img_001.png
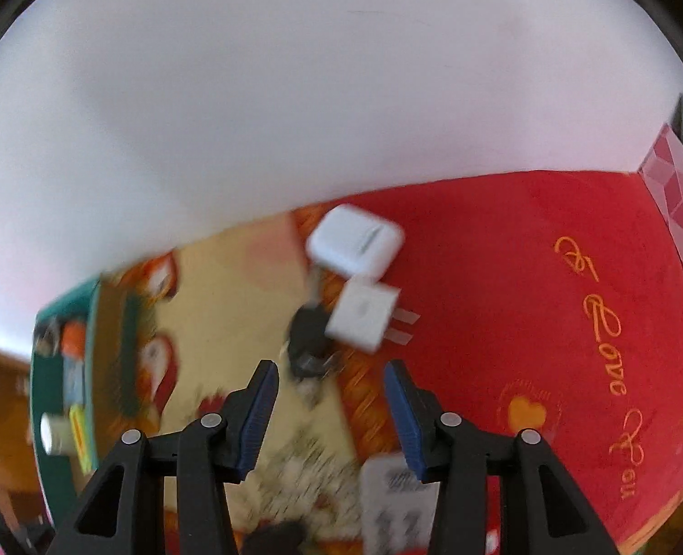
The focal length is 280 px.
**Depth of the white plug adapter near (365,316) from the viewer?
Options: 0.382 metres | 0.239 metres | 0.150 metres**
0.150 metres

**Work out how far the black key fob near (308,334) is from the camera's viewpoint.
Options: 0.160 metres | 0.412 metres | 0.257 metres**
0.160 metres

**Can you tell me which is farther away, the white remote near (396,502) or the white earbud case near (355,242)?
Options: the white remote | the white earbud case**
the white earbud case

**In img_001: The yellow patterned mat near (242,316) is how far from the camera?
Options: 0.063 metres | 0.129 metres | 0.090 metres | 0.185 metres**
0.185 metres

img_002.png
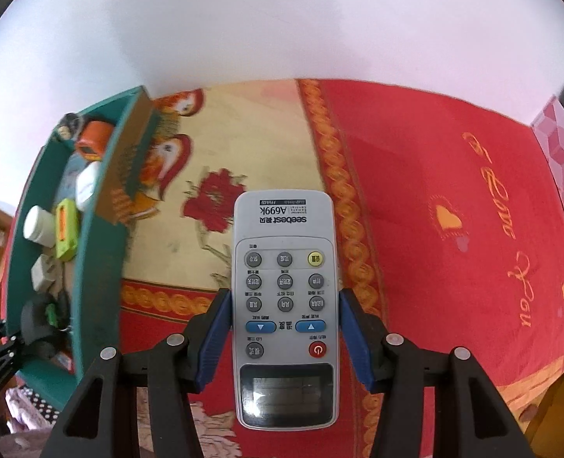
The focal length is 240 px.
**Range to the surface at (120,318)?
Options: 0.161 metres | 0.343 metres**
0.161 metres

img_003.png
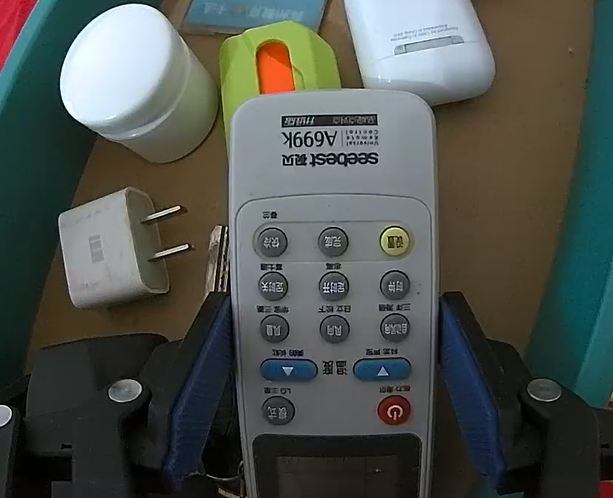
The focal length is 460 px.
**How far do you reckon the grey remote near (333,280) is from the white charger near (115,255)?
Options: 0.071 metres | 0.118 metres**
0.071 metres

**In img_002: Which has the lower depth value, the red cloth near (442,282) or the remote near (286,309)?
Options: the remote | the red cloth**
the remote

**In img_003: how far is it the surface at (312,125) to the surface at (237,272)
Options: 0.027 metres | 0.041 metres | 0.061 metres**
0.041 metres

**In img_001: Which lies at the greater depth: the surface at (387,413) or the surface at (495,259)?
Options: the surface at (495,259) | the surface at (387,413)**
the surface at (495,259)

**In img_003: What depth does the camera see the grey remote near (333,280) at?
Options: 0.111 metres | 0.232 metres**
0.111 metres

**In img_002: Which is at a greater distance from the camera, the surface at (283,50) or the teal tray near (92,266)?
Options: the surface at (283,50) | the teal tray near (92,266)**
the surface at (283,50)

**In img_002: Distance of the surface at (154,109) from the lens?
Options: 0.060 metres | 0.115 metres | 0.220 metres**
0.220 metres

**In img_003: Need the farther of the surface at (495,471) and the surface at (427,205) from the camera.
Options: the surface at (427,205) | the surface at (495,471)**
the surface at (427,205)

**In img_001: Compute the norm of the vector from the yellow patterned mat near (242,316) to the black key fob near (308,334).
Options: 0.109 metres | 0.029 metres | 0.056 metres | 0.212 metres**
0.056 metres

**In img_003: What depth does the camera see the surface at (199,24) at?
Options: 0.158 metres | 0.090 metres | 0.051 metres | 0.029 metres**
0.158 metres

